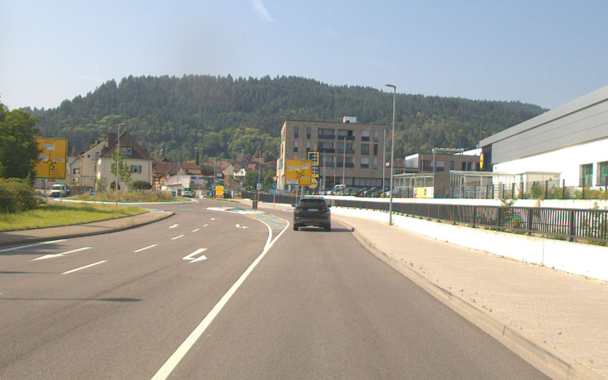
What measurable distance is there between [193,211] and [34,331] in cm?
6872

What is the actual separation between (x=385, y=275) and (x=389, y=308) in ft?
15.1

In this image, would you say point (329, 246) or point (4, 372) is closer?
point (4, 372)

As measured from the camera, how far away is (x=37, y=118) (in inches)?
1955

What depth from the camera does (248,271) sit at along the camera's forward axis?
602 inches

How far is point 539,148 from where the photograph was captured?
5777 centimetres

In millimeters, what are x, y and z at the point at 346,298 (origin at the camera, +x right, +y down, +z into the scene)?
(676, 1653, 11268)

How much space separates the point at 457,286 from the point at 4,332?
7.11m

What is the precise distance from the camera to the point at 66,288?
12.3 metres

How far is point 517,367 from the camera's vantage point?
662 centimetres

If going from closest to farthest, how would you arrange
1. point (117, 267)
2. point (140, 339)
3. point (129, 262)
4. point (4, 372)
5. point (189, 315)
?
point (4, 372) → point (140, 339) → point (189, 315) → point (117, 267) → point (129, 262)

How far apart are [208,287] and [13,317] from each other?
3880 millimetres

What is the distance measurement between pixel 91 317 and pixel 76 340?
1478 mm

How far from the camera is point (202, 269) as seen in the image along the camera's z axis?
15.8 metres

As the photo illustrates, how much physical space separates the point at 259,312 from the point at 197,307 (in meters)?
0.96

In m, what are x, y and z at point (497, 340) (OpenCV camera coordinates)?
(2.20, 1.63, 7.95)

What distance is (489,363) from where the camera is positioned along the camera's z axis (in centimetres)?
683

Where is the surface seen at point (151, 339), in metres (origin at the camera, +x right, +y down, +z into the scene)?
(-1.71, 1.58, 7.93)

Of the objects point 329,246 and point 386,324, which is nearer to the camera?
point 386,324

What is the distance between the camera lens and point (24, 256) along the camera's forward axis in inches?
743

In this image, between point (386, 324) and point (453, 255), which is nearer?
point (386, 324)

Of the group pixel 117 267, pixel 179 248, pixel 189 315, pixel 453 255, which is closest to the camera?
pixel 189 315

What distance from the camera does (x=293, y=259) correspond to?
732 inches
